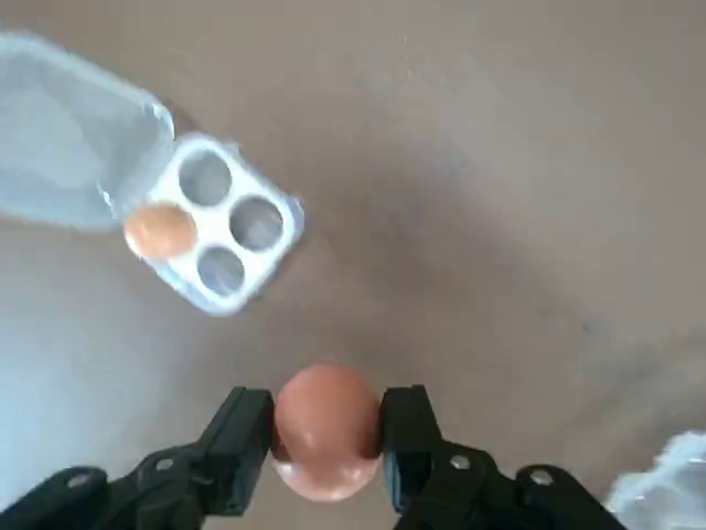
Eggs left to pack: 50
Prompt: Note to self: check how much farther the spot at pixel column 49, row 428 is from the camera than the spot at pixel column 470, row 311. Answer in meters.
Response: Roughly 0.098 m.

Prompt: I'd like the distance from the camera to the spot at pixel column 68, row 318. Answer in meters.
Response: Roughly 0.377 m.

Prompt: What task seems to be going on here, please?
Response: The gripper seems to be placing eggs into a small carton.

Prompt: Hey, which is nearer the camera, the spot at pixel column 271, row 179 or the spot at pixel column 313, row 464?
Response: The spot at pixel column 313, row 464.

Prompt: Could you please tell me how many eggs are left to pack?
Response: 50 eggs

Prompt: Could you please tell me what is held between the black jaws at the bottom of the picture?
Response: A brown egg

Prompt: Range to the egg at column 325, row 434, in meters?
Response: Roughly 0.120 m.

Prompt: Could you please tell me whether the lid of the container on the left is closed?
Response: No, the lid is open.

